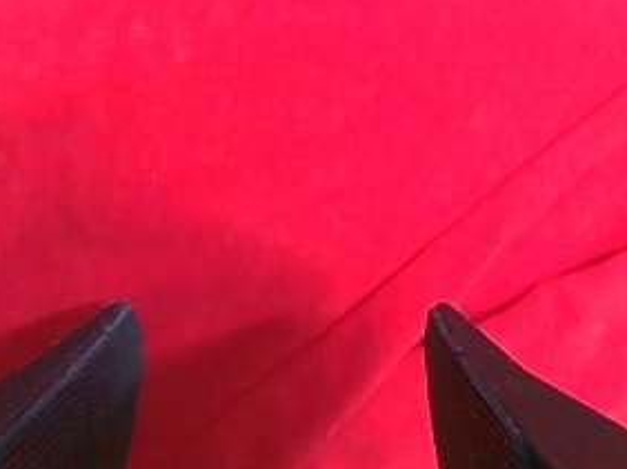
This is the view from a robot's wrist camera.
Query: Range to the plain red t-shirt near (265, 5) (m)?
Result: The plain red t-shirt near (265, 5) sits about 0.162 m away.
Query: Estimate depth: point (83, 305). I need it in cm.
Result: It's 15.3 cm away.
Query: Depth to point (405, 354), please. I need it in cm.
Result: Estimated at 18.0 cm.
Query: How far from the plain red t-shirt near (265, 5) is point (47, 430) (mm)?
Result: Estimated: 94 mm.
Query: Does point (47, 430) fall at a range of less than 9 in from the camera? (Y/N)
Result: Y.
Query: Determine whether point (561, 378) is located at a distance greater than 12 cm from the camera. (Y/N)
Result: Y.
